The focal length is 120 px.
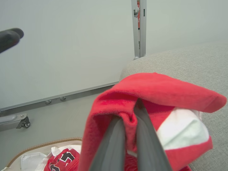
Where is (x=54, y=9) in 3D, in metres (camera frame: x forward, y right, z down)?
(0.554, -0.274, -0.349)

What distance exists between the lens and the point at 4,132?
72.6 centimetres

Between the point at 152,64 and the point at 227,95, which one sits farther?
the point at 152,64

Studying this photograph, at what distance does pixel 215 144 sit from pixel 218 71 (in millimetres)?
210

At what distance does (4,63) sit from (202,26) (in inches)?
47.16

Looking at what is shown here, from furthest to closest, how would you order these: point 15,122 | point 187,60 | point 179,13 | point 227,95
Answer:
1. point 15,122
2. point 179,13
3. point 187,60
4. point 227,95

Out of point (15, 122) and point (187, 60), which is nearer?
point (187, 60)

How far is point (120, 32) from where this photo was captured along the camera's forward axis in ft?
2.17

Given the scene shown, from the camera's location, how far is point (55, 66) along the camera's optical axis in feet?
2.32

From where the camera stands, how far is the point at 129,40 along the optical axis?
691mm

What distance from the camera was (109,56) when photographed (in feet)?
2.38

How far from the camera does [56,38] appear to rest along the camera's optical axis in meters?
0.63

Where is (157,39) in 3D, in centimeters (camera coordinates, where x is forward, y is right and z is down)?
(71.8, 27.7, -29.2)

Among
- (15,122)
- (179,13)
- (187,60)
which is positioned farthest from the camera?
(15,122)

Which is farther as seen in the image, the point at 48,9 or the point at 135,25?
the point at 135,25

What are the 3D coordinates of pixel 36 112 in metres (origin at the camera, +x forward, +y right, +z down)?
(0.830, -0.521, 0.180)

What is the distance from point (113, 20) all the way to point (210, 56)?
492mm

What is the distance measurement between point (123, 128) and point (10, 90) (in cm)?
90.8

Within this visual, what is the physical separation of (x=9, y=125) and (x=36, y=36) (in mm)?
581

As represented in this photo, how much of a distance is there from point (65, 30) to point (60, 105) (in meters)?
0.49

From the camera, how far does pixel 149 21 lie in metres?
0.65

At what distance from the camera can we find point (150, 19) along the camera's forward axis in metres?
0.64

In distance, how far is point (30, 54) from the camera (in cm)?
64.7
